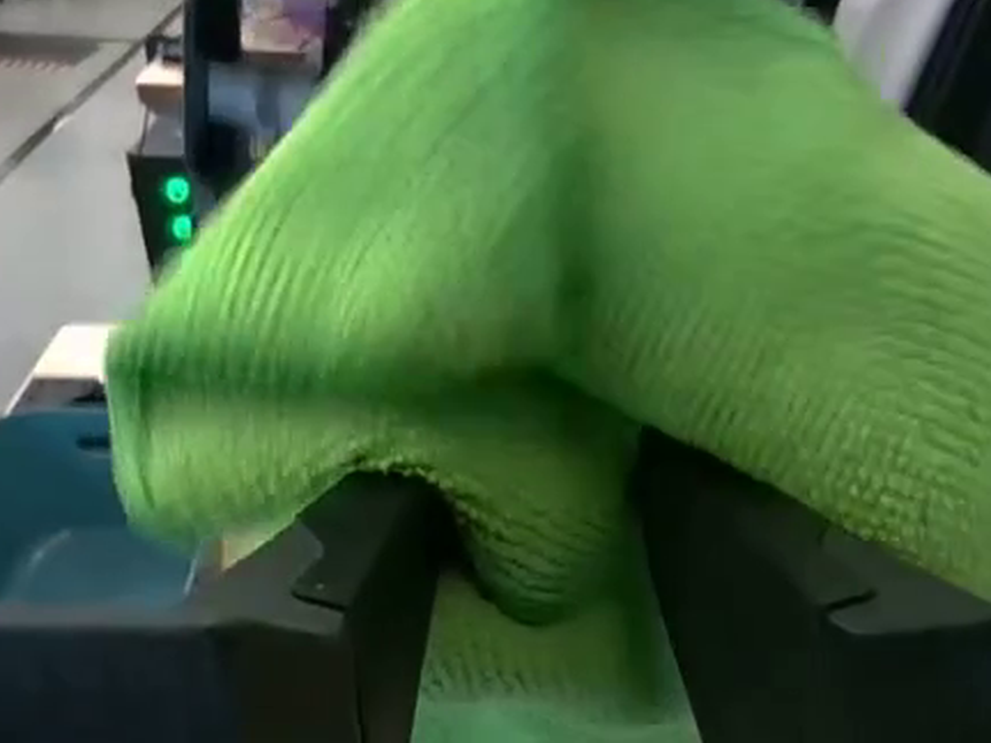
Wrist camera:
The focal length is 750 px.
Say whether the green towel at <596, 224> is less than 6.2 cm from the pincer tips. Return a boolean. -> True
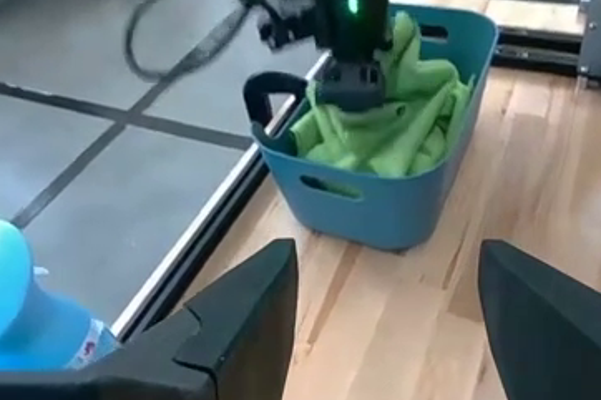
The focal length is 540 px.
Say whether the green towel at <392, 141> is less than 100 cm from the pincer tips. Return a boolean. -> True
